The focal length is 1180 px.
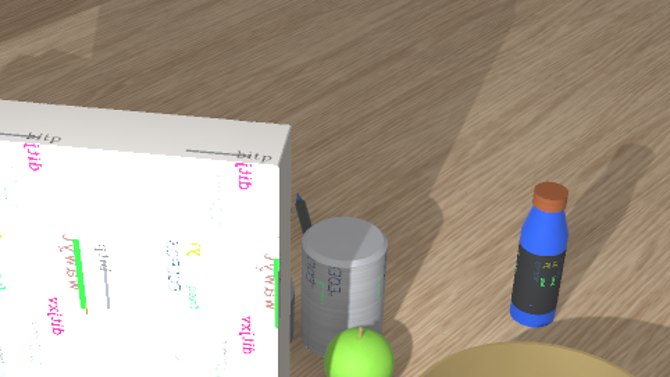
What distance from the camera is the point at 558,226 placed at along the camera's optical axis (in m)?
1.036

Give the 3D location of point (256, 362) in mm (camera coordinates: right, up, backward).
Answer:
(-55, -122, -825)

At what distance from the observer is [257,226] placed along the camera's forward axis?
76.2cm

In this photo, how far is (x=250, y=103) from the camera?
4.722ft

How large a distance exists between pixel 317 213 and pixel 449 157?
7.53 inches

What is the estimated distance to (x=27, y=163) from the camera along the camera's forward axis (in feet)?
2.489

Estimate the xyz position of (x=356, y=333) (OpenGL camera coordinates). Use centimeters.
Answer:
(1.8, -12.2, -99.0)

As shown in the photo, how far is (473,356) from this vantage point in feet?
2.911

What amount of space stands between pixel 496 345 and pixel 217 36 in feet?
2.702

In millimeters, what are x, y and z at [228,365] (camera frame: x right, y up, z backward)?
(-75, -125, -829)

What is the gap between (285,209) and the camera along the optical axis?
78.9 cm

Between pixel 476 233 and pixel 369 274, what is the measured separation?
25.5 centimetres

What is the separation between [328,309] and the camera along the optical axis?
1009mm

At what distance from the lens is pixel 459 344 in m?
1.067

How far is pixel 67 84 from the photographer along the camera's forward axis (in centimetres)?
146.8
